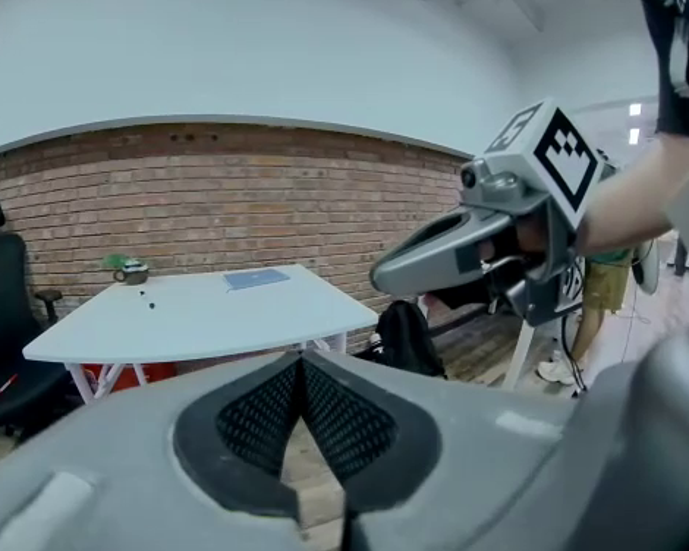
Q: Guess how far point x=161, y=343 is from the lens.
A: 0.343 meters
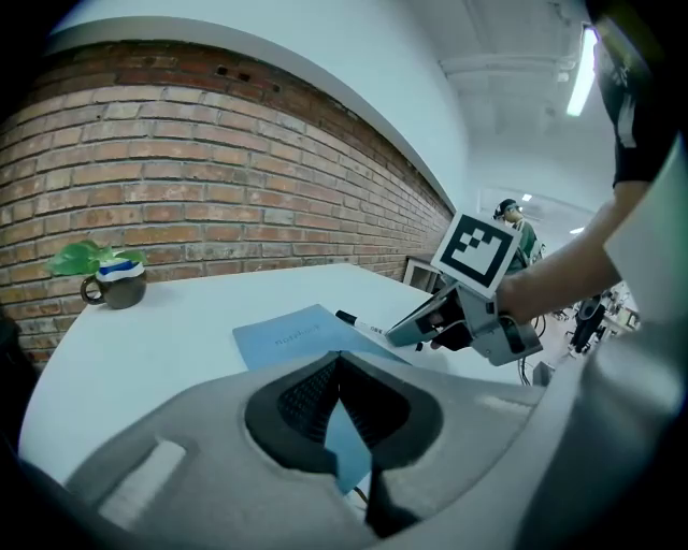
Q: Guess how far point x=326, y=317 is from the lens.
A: 0.262 meters
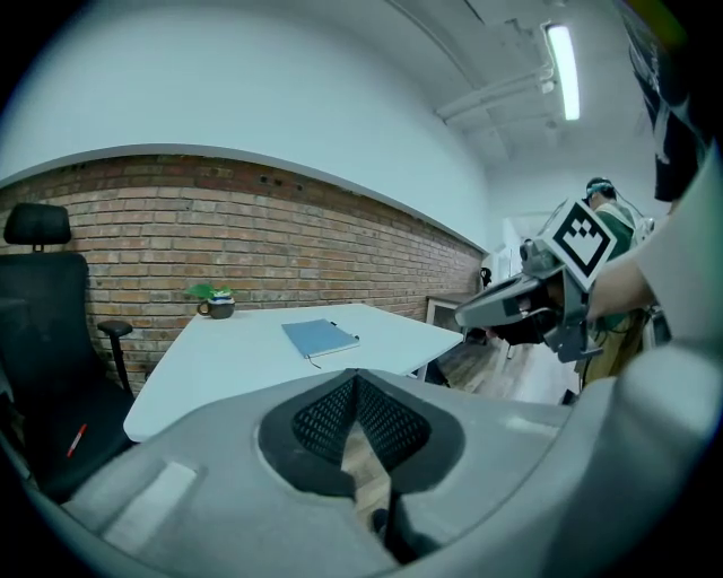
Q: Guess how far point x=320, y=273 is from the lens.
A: 0.960 meters
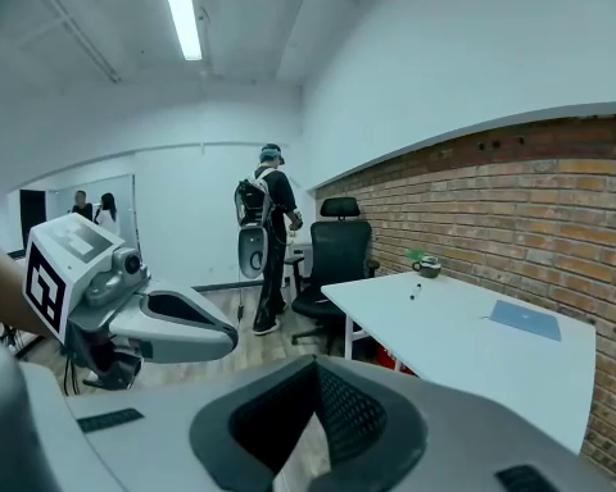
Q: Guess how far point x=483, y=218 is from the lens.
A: 0.707 meters
